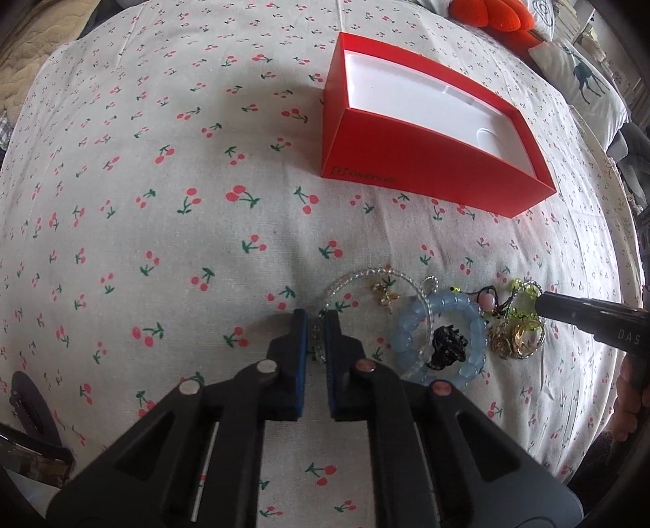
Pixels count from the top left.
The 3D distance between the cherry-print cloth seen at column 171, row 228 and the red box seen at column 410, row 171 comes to 0.138 m.
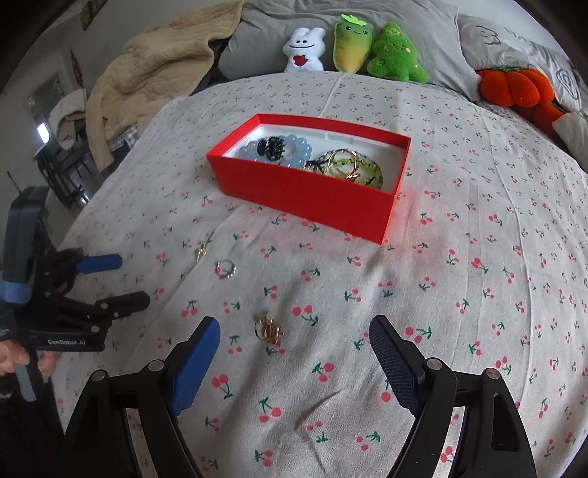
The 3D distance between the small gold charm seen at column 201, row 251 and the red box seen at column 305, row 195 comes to 0.105 m.
